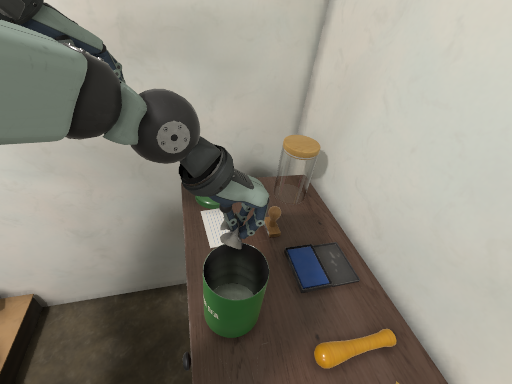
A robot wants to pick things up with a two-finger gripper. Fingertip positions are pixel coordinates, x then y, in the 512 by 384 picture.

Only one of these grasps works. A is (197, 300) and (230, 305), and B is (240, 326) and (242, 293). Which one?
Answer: B

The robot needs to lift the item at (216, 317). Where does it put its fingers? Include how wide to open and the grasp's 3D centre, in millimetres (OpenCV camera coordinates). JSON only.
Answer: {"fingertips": [[201, 315], [225, 291]], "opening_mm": 51, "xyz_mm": [-65, 170, 383]}

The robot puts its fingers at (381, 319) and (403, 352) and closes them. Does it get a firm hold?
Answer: No

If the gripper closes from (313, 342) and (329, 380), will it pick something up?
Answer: No

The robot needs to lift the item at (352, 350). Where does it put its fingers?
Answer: [[347, 336], [360, 364]]

